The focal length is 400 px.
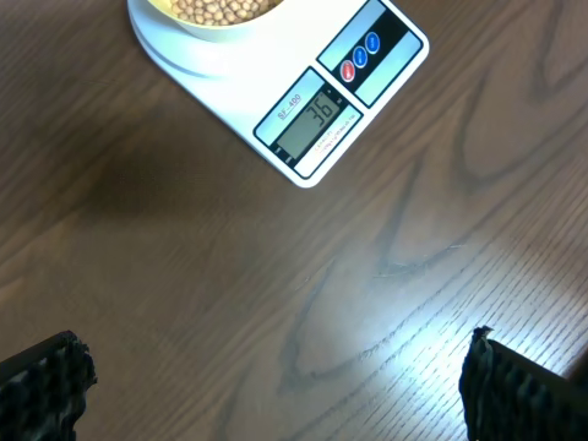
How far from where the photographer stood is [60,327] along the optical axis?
303 millimetres

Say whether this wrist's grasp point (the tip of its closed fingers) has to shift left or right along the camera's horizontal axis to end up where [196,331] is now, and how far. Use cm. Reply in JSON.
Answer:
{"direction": "left", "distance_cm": 7.1}

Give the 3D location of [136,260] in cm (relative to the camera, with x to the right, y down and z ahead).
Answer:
(-12.4, 3.1, 30.7)

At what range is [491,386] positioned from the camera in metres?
0.09

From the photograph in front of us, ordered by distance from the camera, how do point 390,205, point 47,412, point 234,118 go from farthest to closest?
1. point 390,205
2. point 234,118
3. point 47,412

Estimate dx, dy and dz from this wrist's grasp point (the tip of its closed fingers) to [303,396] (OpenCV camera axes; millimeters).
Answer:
(11, 102, 212)

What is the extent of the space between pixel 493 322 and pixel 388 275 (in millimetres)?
90

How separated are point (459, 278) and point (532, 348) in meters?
0.08

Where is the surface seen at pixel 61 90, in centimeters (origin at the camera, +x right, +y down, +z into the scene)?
(-18.8, -10.5, 31.2)

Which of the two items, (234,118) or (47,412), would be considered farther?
(234,118)

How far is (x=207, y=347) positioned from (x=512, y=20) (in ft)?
1.18

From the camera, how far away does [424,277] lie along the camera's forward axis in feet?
1.03

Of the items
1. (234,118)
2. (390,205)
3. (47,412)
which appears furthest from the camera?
(390,205)

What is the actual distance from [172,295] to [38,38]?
236mm

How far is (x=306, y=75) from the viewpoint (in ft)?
0.98

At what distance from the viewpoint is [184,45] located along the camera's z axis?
0.915 feet

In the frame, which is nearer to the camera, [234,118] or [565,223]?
[234,118]

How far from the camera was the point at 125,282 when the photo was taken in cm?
30.6

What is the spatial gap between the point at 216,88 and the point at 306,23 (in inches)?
3.27

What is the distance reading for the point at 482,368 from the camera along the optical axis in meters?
0.09

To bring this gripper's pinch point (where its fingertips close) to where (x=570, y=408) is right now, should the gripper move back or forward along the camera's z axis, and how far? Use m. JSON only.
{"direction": "back", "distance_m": 0.028}

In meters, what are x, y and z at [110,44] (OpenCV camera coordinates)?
(-0.149, -0.142, 0.315)

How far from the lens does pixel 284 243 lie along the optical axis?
312mm

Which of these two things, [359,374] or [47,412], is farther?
[359,374]

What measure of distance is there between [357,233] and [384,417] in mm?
143

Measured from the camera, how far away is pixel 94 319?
0.30 metres

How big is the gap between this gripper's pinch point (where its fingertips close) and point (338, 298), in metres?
0.22
